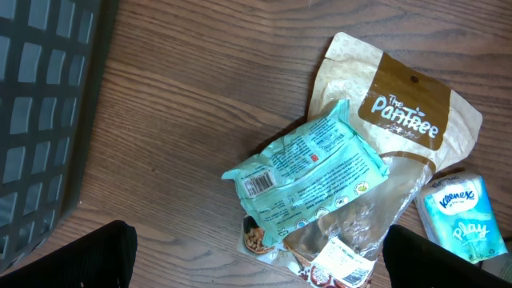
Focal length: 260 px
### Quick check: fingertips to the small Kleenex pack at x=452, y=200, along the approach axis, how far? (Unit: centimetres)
Approx. 10.7 cm.

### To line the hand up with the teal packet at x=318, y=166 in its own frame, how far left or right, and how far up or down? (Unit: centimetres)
The gripper should go 5.2 cm right and 3.8 cm down.

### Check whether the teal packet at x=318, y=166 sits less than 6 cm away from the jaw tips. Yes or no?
No.

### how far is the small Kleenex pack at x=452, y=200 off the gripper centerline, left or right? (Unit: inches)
Estimate: 6.6 in right.

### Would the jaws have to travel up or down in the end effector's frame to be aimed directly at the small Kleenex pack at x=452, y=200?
Move the gripper down.

